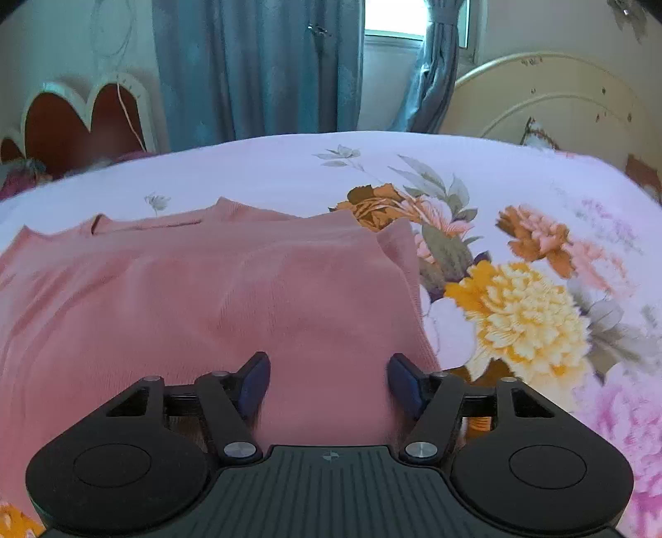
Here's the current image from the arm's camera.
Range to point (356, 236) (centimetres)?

Depth: 19.3 centimetres.

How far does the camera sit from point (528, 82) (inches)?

About 35.4 inches.

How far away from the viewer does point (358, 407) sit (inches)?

That's 4.8 inches.

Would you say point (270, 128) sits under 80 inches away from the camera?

Yes.

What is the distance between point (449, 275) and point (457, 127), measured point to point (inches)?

Around 47.0 inches.

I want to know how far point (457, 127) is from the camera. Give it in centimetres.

About 109.8 centimetres.

